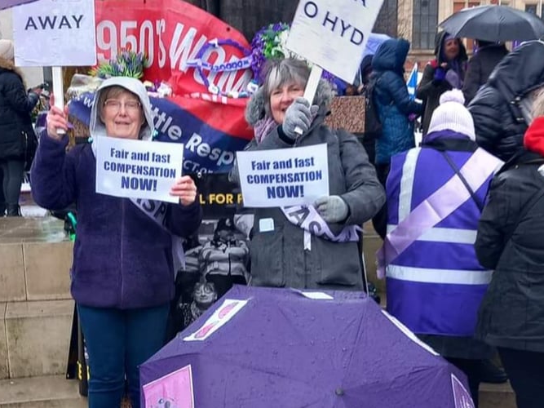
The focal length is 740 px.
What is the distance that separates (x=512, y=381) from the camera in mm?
2918

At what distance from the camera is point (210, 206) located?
4045 millimetres

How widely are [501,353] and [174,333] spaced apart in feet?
5.53

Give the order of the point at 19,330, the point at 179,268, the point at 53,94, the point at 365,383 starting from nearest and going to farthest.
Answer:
1. the point at 365,383
2. the point at 53,94
3. the point at 179,268
4. the point at 19,330

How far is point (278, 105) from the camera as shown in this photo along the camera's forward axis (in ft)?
10.3

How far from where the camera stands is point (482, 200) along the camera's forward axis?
319 centimetres

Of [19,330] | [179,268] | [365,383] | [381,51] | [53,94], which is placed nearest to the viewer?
[365,383]

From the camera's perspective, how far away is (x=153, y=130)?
338 cm

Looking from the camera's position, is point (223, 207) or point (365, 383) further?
point (223, 207)

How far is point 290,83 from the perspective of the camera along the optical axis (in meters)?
3.13

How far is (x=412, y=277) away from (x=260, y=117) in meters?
0.99

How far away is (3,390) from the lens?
4106 mm

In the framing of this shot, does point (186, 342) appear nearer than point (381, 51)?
Yes

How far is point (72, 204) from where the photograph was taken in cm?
325

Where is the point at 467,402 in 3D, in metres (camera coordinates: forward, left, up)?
(1.94, -0.51, -0.52)

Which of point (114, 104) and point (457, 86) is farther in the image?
point (457, 86)

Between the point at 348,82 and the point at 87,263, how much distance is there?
4.34 ft

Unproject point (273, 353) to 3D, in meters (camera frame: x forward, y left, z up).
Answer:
(1.78, 0.00, -0.36)

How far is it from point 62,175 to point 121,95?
1.36 feet

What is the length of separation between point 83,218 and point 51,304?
1.56 metres

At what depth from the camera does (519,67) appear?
3.54m

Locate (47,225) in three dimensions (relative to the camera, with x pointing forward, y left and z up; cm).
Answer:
(559, 171, -16)

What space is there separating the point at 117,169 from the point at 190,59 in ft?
3.94
